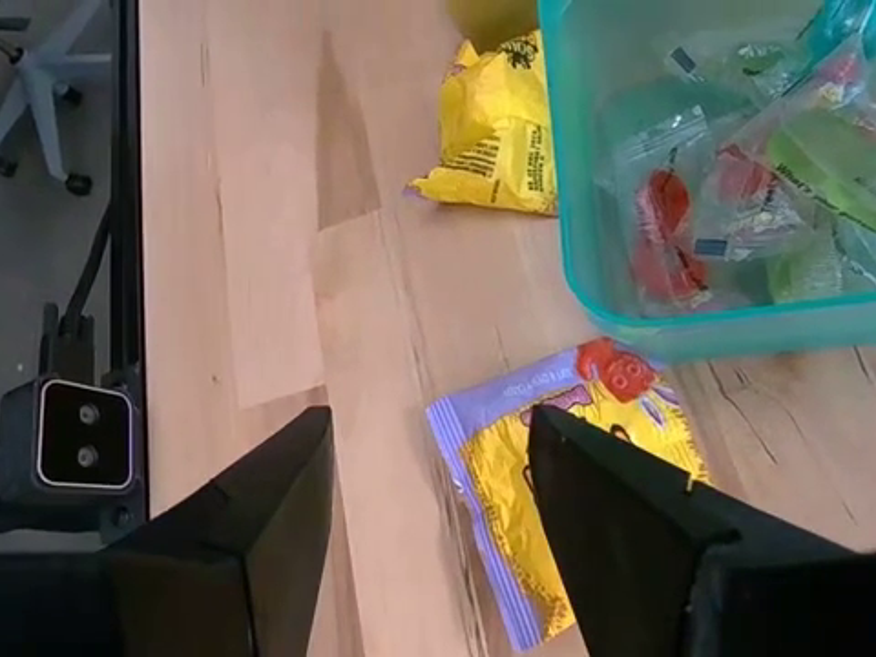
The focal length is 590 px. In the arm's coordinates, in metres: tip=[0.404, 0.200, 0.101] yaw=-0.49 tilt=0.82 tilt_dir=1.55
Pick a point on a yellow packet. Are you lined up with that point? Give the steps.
Yellow packet: at (515, 493)
Where the gripper would land if it went straight down: (551, 482)
Offset right in the image ≈ -0.009 m
Offset up in the image ≈ -0.004 m
Image right, in the arm's axes = (cos(yaw), sin(yaw)) = (cos(-0.49), sin(-0.49)) = (0.882, -0.471)
Image up, in the arm's axes = (-sin(yaw), cos(yaw)) = (0.471, 0.882)
Move = offset right * image right + offset up * image up = -0.009 * (0.882, -0.471) + (-0.004) * (0.471, 0.882) = (-0.010, 0.001) m
New position = tip + move = (0.404, 0.200) + (-0.010, 0.001) = (0.394, 0.201) m
Length of the move = sqrt((-0.010)^2 + 0.001^2) = 0.010 m
Lined up (within 0.02 m)? 0.010 < 0.02, so yes
